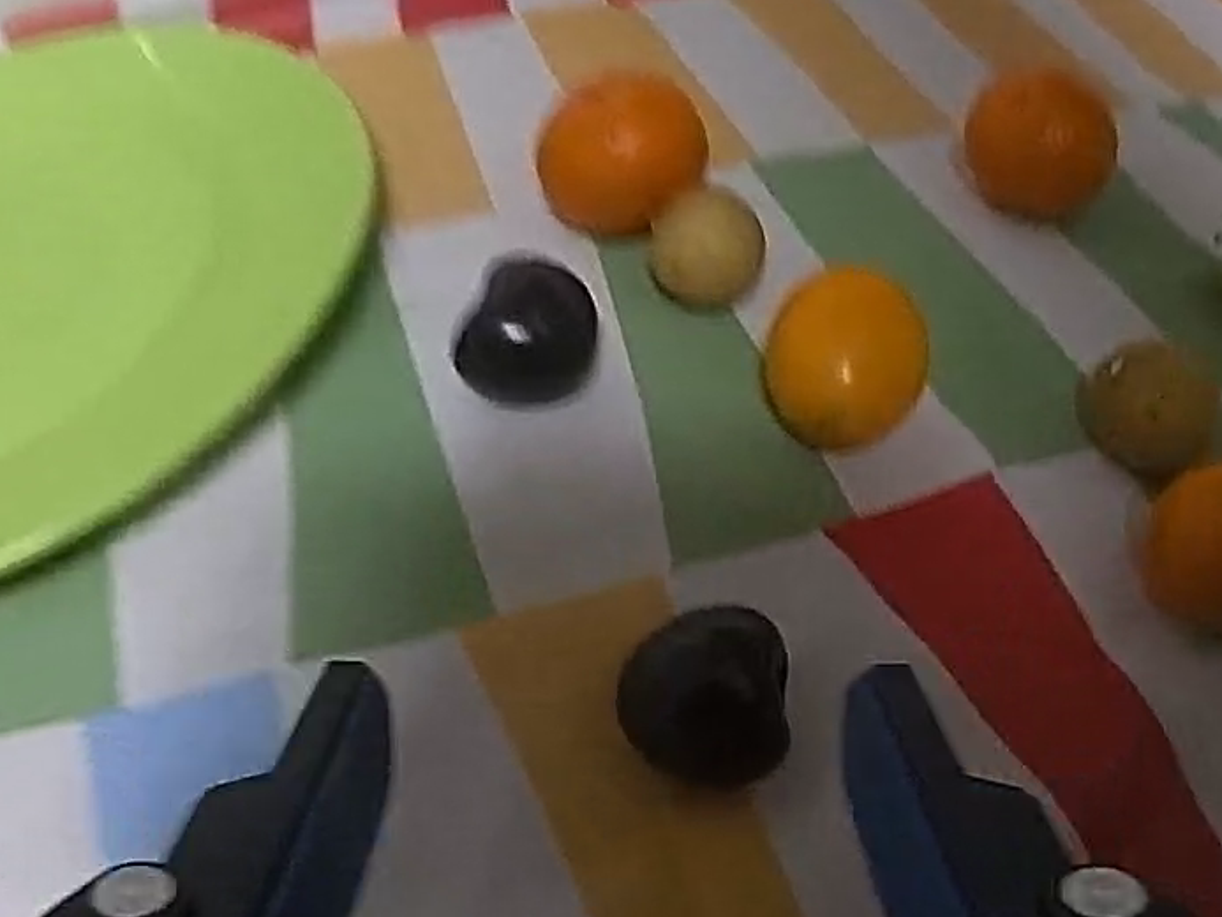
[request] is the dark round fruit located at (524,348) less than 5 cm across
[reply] yes
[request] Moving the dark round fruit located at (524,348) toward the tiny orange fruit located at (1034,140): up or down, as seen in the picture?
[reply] up
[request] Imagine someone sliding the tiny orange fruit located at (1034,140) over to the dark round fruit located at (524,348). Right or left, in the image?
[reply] left
